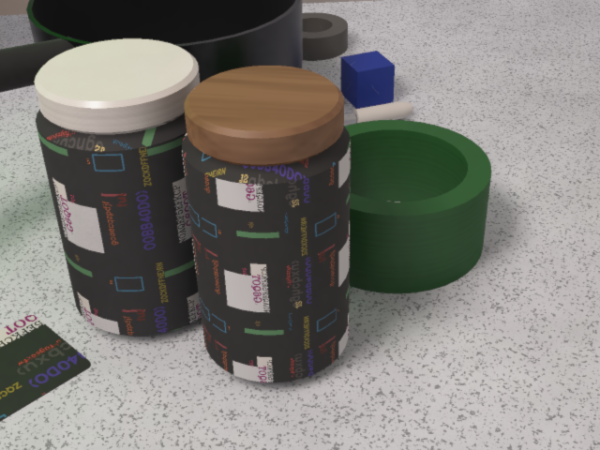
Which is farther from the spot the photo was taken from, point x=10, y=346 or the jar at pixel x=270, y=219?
Point x=10, y=346.
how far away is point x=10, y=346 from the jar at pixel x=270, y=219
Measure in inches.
6 inches.
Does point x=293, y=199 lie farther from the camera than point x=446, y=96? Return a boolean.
False
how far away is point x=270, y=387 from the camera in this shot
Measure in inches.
15 inches.
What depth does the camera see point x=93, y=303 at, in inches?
16 inches.
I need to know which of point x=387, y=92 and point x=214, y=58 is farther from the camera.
Point x=387, y=92.
